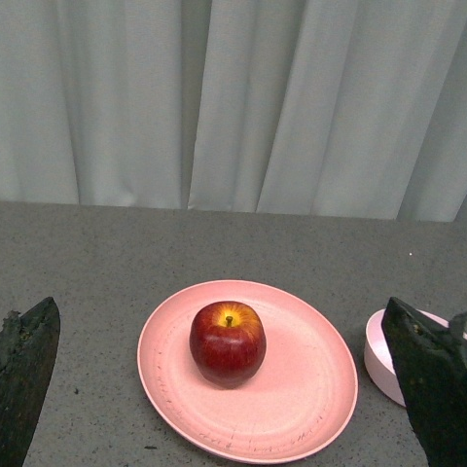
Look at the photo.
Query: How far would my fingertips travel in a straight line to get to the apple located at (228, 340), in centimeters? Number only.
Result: 27.9
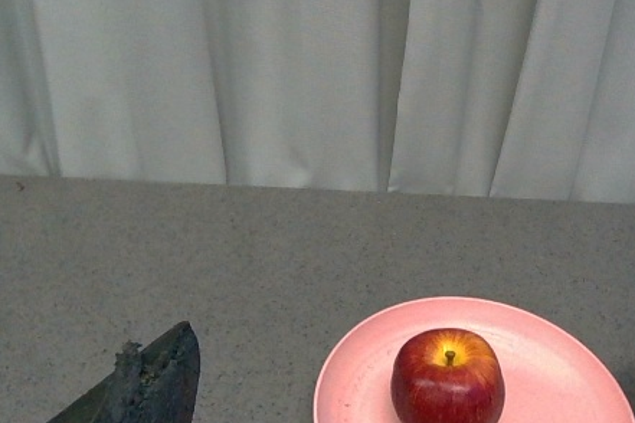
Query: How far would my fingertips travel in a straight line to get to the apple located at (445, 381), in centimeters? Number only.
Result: 27.6
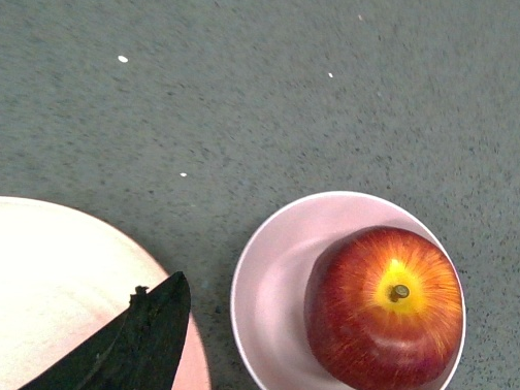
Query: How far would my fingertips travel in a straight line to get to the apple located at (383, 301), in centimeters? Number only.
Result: 8.5
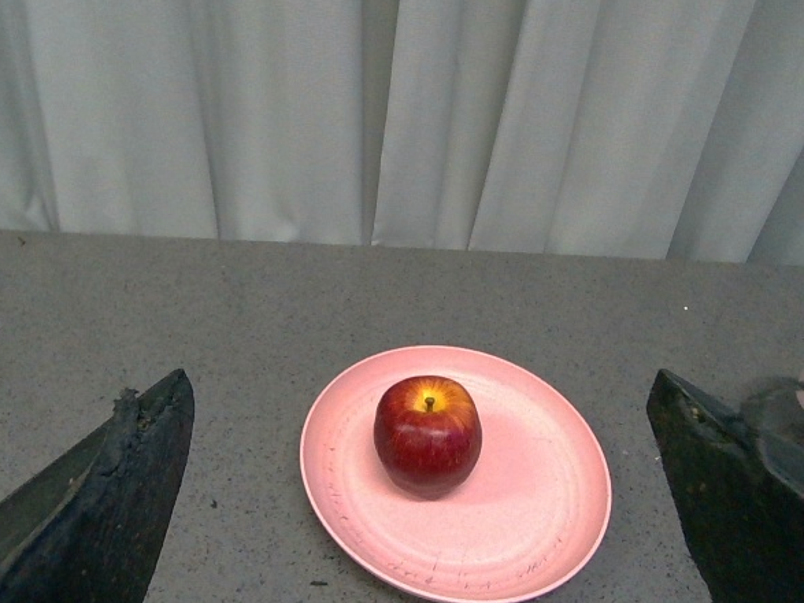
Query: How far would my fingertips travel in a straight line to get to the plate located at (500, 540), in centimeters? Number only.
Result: 32.4
